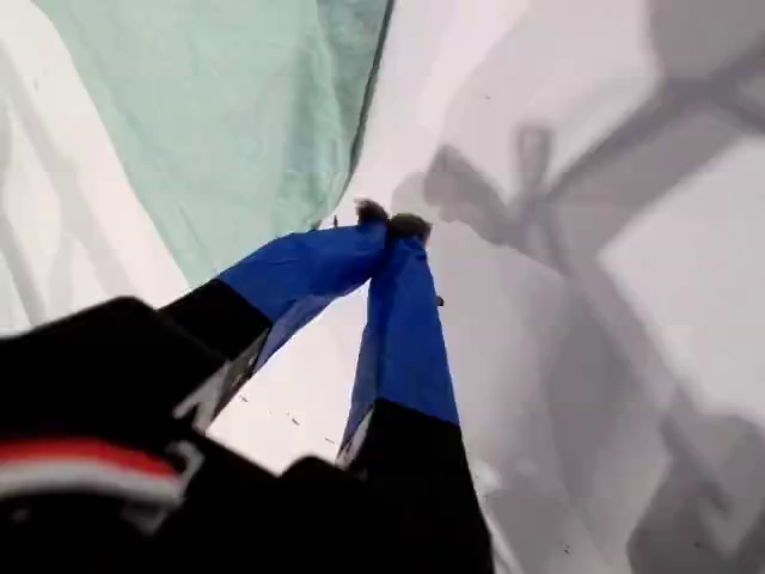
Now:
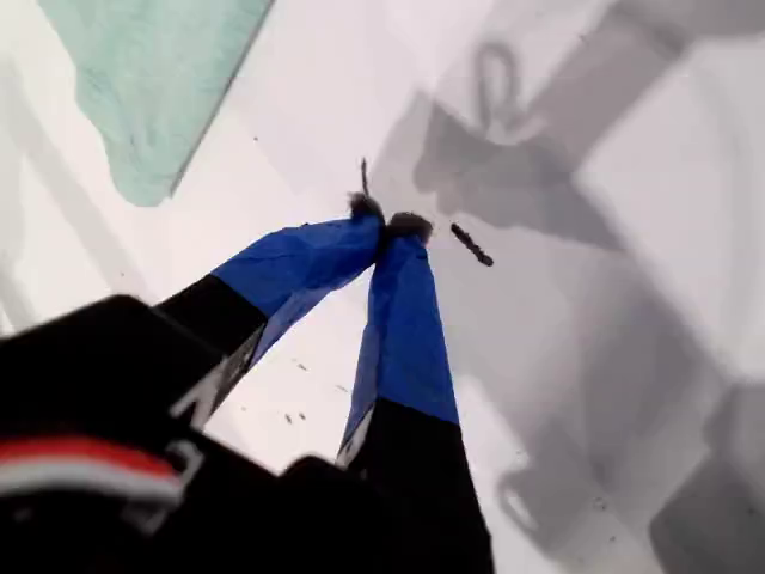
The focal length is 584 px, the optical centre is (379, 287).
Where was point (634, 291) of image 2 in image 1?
[574, 306]
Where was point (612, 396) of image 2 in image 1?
[567, 411]
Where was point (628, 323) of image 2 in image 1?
[573, 337]
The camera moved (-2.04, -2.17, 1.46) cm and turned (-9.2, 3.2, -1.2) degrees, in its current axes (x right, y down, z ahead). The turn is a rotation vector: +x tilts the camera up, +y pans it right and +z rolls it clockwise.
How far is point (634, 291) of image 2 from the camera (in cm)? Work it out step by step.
Same point in image 1: (574, 306)
Lens distortion: small
Corrected for the turn = (574, 306) rotated by (9.2, -3.2, 1.2) degrees = (540, 216)
Disparity in x = 540 - 634 = -94 px
Pixels from centre = 540 - 379 = 161 px
Depth = (focal length * move right - pixels from centre * move ahead) / disparity = (584 * (-2.04) - 161 * 1.46) / (-94) = (-1191.36 - 235.06) / (-94) = -1426.42 / (-94) = 15.2 cm
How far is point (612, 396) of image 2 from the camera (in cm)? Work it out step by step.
Same point in image 1: (567, 411)
Lens distortion: small
Corrected for the turn = (567, 411) rotated by (9.2, -3.2, 1.2) degrees = (526, 318)
Disparity in x = 526 - 612 = -86 px
Pixels from centre = 526 - 379 = 147 px
Depth = (focal length * move right - pixels from centre * move ahead) / disparity = (584 * (-2.04) - 147 * 1.46) / (-86) = (-1191.36 - 214.62) / (-86) = -1405.98 / (-86) = 16.3 cm
